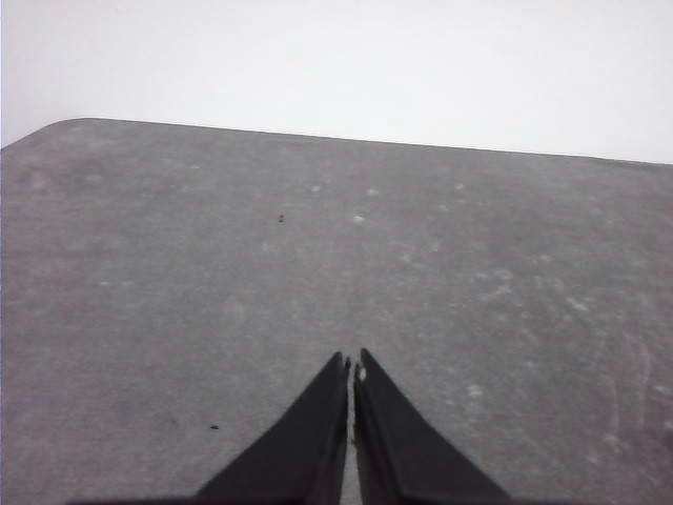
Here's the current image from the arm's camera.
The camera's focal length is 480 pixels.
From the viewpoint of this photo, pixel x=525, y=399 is 0.291 m away.
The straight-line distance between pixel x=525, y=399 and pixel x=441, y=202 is 0.290 m.
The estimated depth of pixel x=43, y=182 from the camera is 0.499 m.
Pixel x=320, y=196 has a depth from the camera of 0.528 m.
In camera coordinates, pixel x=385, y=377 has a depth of 0.112 m.
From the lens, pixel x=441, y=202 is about 0.542 m away.
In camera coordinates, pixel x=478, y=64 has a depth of 0.648 m.
